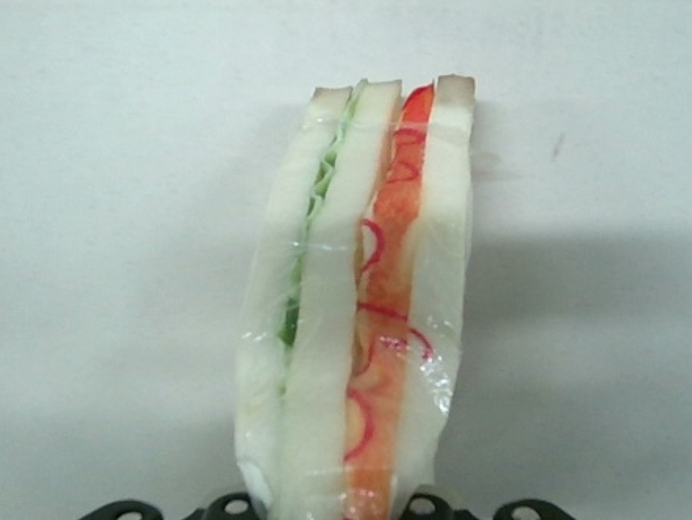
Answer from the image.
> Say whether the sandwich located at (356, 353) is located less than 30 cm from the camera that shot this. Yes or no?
Yes
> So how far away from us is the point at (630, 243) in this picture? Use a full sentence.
The picture puts the point at (630, 243) at a depth of 20.0 cm.
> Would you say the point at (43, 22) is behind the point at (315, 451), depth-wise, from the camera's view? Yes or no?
Yes
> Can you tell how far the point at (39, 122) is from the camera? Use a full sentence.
The camera sees the point at (39, 122) at a depth of 20.5 cm.
